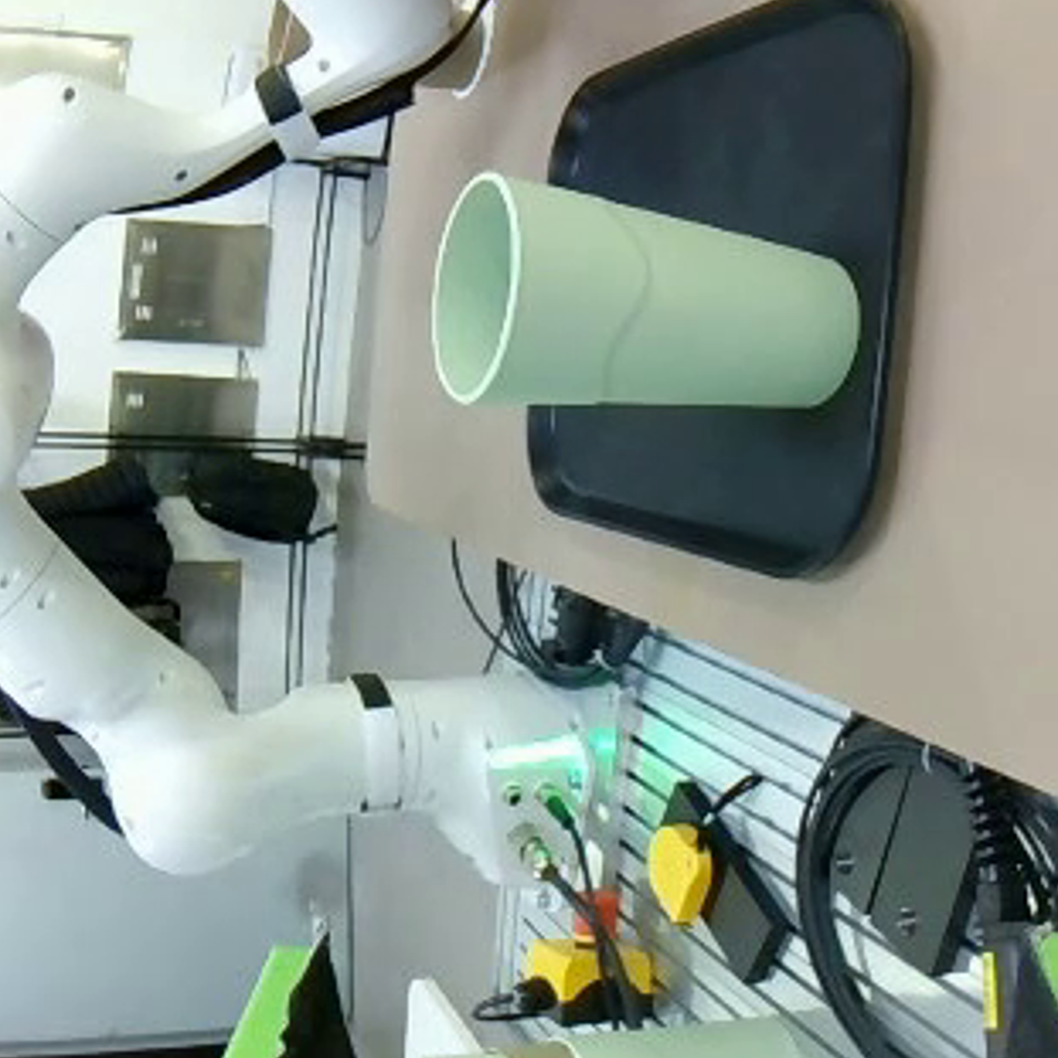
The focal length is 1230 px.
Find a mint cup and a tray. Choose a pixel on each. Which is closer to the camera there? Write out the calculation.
Mint cup: at (569, 297), depth ≈ 42.0 cm
Tray: at (767, 124), depth ≈ 54.9 cm
Depths: 42.0 < 54.9
Answer: mint cup
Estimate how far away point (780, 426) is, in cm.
54.8
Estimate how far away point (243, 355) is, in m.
3.982
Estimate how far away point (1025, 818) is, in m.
0.594
